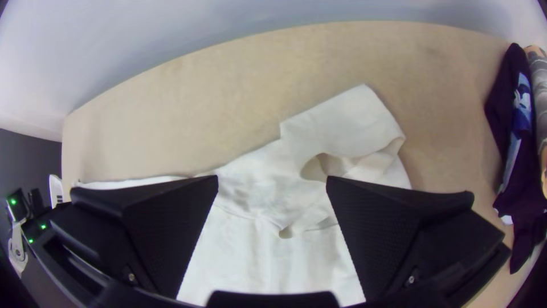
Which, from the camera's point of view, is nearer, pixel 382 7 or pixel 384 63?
pixel 384 63

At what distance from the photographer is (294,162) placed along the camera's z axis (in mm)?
158

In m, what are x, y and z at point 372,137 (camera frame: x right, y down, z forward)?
(0.081, 0.006, 0.145)

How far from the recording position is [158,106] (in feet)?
0.683

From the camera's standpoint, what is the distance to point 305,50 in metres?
0.171

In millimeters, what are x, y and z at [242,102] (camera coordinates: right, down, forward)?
(-29, -26, 179)

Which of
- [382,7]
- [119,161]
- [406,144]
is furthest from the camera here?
[119,161]

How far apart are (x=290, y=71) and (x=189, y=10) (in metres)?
0.143

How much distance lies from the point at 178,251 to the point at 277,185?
105 millimetres

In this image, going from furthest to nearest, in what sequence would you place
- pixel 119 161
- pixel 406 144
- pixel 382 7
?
pixel 119 161 > pixel 382 7 > pixel 406 144

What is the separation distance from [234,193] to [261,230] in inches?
1.62

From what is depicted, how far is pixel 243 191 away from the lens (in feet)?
0.545

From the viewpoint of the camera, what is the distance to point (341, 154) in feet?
0.493

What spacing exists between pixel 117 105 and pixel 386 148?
36.0 centimetres

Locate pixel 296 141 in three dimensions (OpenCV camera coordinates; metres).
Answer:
(0.019, 0.009, 0.161)

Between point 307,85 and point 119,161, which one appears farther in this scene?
point 119,161

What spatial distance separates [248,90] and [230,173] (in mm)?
78

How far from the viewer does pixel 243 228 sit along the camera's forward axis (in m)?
0.161

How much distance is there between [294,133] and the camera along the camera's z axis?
0.162 m

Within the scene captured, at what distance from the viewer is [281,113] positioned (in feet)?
0.551

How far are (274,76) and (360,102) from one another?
0.080m

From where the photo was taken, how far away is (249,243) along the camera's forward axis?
6.17 inches

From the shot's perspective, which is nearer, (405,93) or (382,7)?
(405,93)
